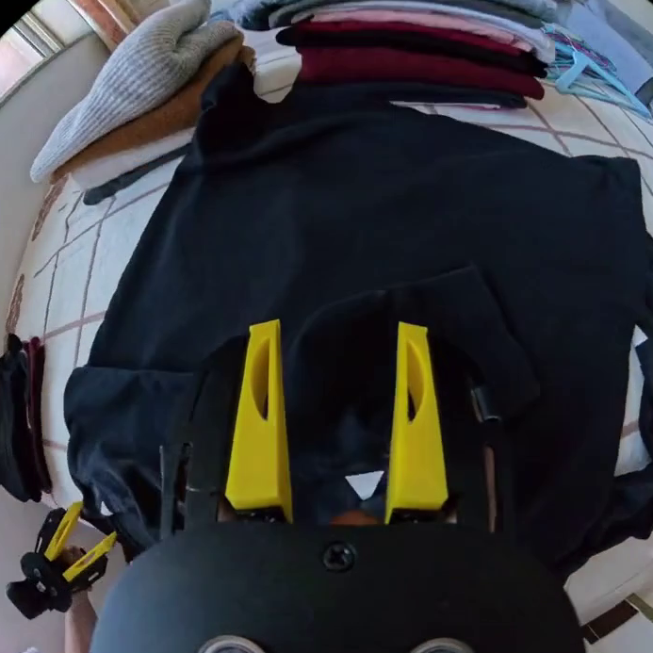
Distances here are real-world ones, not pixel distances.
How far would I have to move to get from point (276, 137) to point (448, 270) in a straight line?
about 24.5 cm
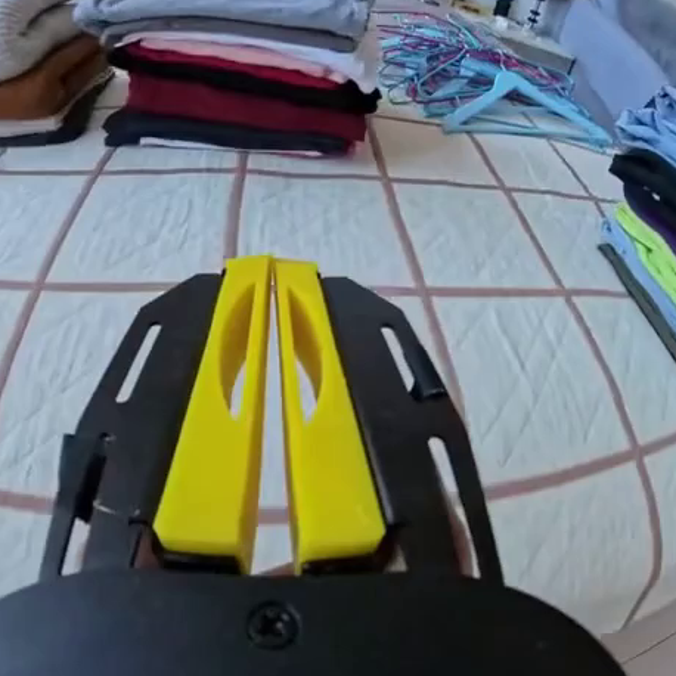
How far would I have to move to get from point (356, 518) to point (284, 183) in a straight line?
about 45.2 cm
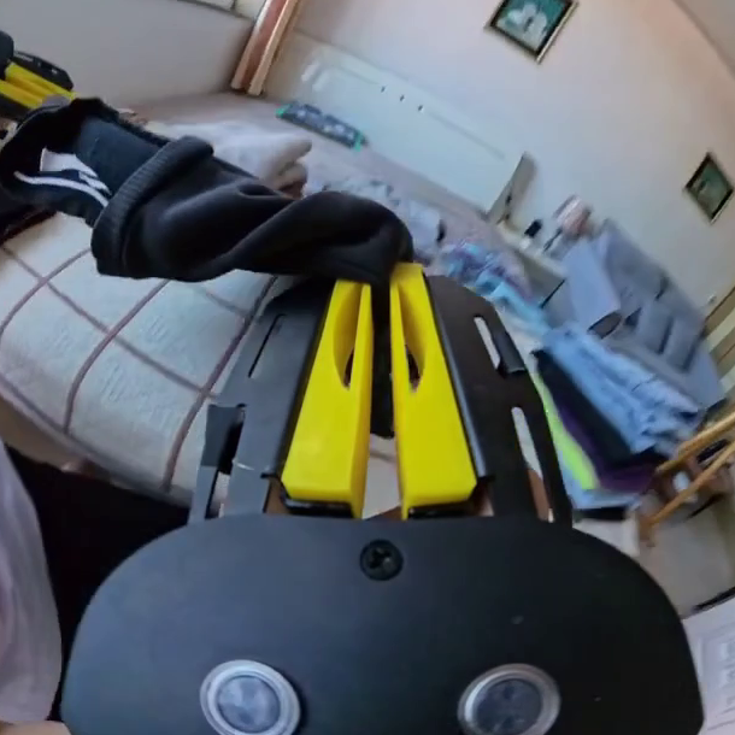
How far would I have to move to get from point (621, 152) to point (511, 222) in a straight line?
about 104.8 cm
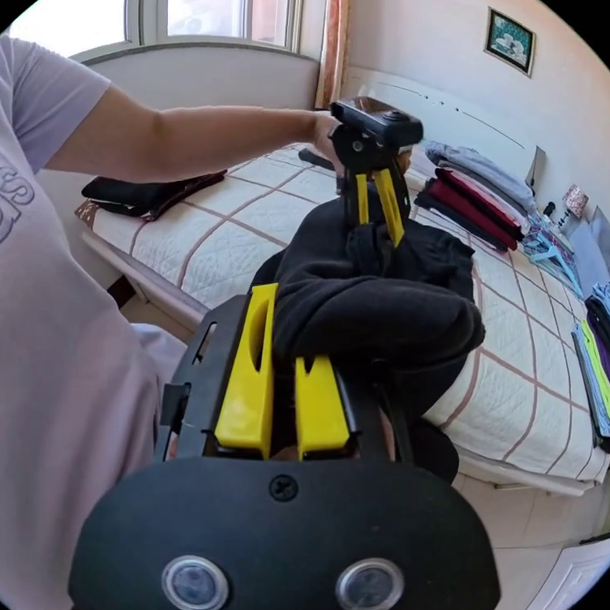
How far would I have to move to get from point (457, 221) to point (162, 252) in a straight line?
about 78.9 cm
